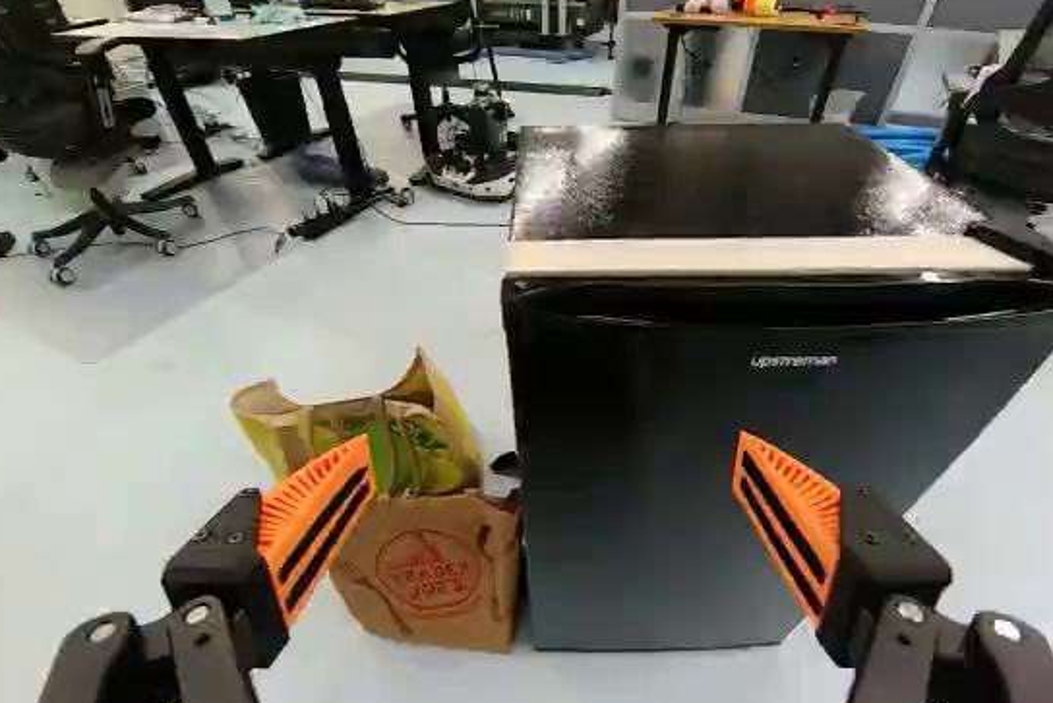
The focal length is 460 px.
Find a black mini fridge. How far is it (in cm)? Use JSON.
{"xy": [705, 427], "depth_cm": 41.8}
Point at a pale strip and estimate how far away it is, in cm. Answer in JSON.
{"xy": [763, 256], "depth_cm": 36.3}
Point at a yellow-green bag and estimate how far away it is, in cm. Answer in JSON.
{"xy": [330, 427], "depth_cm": 95.4}
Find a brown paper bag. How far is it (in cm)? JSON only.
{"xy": [428, 580], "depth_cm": 77.6}
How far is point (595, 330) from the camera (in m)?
0.34
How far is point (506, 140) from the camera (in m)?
2.38
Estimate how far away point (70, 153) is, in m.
1.68
